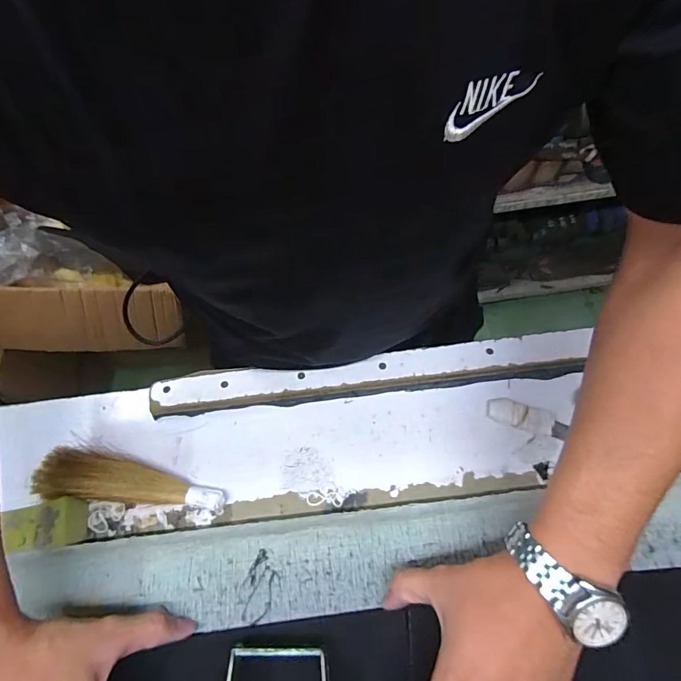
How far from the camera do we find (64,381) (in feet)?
4.742

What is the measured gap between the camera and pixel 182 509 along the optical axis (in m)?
0.417

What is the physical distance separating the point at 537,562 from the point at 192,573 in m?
0.279

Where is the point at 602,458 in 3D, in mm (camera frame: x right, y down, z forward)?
(165, 74, 261)

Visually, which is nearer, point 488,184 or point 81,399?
point 488,184

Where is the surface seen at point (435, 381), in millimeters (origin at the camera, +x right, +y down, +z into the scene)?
(106, 46, 465)

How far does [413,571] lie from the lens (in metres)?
0.320

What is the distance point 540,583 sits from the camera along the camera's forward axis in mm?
259

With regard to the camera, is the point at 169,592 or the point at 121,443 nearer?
the point at 169,592

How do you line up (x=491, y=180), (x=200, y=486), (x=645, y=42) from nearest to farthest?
(x=645, y=42), (x=491, y=180), (x=200, y=486)

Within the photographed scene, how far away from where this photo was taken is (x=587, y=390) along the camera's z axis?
29.2cm

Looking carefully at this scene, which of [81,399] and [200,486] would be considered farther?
[81,399]

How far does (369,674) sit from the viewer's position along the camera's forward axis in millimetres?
310

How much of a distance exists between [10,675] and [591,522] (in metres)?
0.378

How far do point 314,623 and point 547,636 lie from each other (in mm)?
172

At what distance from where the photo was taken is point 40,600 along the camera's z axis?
1.174ft

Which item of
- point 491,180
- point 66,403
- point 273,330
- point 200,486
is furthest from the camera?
point 66,403

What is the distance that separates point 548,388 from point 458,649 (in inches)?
10.92

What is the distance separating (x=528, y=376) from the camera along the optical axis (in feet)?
1.516

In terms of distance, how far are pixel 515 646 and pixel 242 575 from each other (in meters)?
0.218

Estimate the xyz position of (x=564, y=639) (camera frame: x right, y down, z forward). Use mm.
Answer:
(137, 183, 254)

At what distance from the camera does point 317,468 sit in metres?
0.430

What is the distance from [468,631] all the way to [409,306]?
0.732 feet
